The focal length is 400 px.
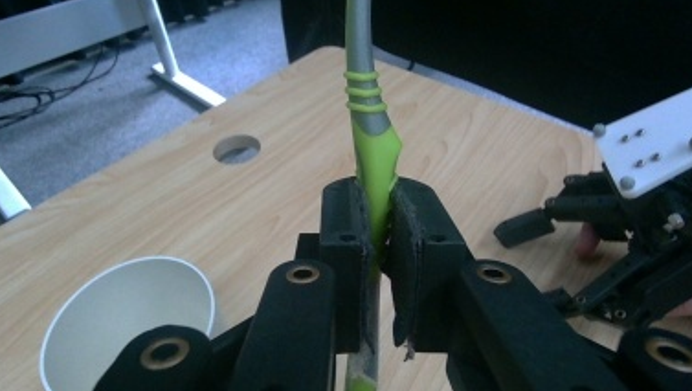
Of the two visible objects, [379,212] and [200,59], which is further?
[200,59]

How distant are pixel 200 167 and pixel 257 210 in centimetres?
9.0

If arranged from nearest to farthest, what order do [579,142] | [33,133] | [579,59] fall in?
[579,142]
[579,59]
[33,133]

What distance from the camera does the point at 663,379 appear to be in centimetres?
5.3

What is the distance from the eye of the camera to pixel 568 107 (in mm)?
1074

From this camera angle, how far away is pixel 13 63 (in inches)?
51.06

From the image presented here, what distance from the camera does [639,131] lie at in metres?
0.217

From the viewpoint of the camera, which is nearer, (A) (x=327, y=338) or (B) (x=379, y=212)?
(A) (x=327, y=338)

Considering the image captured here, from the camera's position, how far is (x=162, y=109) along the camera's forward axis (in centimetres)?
159.5

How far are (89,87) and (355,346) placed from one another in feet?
6.737

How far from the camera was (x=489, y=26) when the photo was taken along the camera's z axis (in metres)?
1.076

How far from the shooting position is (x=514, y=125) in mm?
447

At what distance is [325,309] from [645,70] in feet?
3.743

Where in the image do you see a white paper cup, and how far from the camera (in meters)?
(123, 323), 0.214 meters

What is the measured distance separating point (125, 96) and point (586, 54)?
1673 millimetres

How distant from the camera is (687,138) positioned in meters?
0.201

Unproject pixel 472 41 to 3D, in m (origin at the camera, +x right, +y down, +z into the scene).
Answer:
(0.353, -0.432, 1.125)

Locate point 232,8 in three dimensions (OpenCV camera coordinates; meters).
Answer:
(-0.679, -1.114, 2.362)
